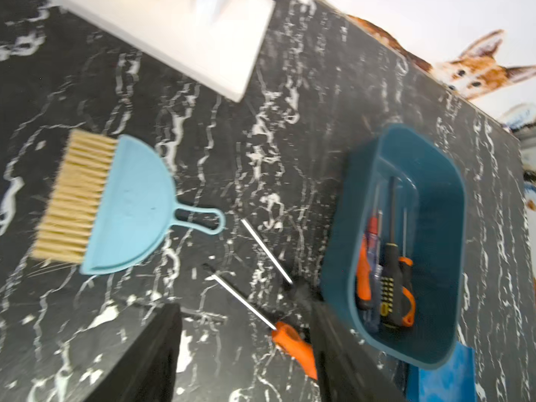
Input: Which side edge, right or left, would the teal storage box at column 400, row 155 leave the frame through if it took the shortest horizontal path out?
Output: Right.
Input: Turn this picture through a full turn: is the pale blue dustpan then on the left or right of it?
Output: Left.
